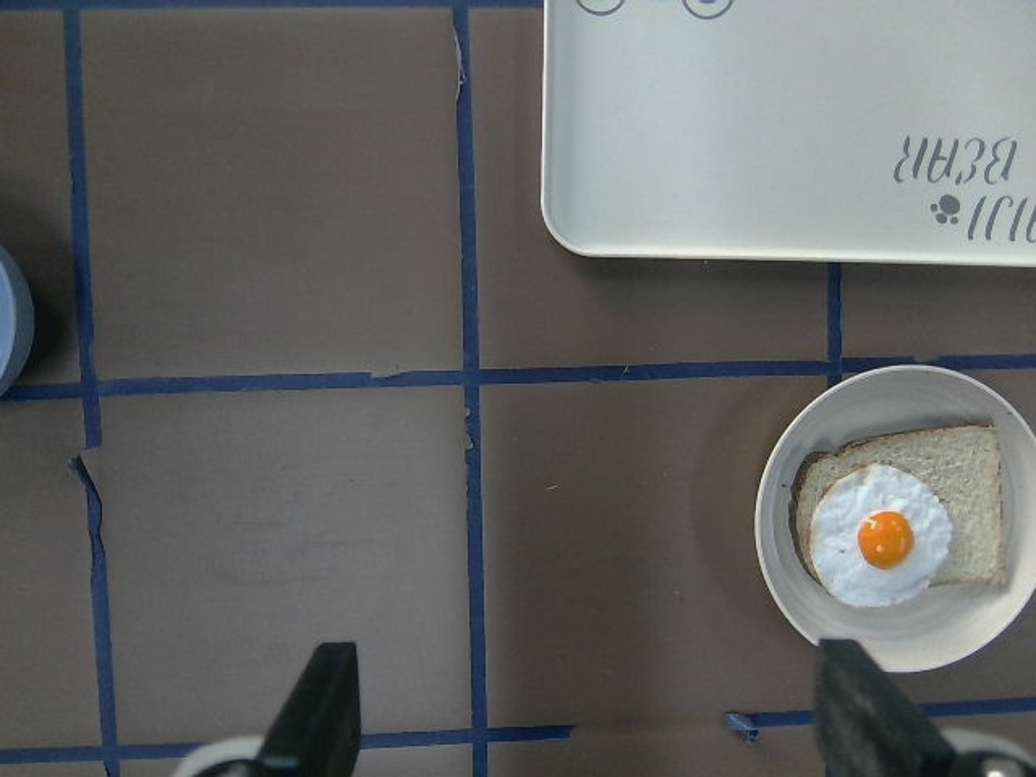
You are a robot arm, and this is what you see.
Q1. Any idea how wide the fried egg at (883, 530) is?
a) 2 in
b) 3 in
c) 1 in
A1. b

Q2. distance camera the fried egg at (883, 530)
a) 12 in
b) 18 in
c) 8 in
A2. b

